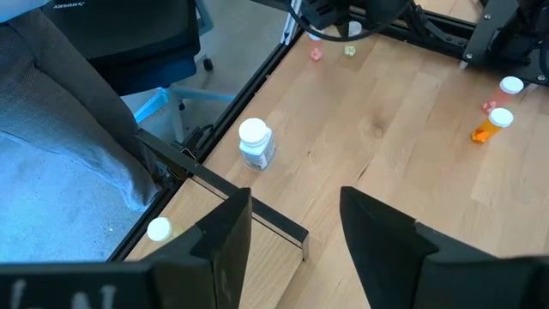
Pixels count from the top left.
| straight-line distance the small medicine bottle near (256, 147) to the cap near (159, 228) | 0.16 meters |
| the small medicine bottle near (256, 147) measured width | 0.05 meters |
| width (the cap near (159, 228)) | 0.03 meters |
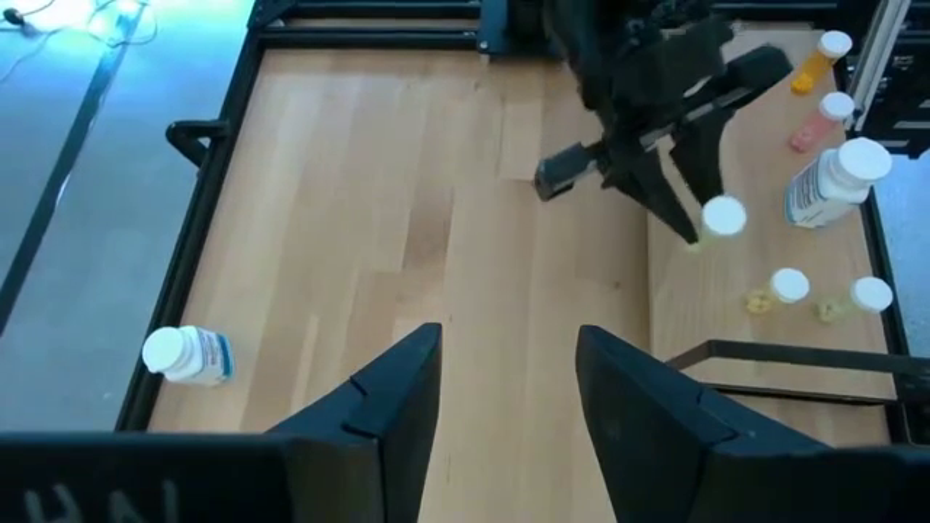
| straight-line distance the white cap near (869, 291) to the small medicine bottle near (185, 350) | 0.58 meters |
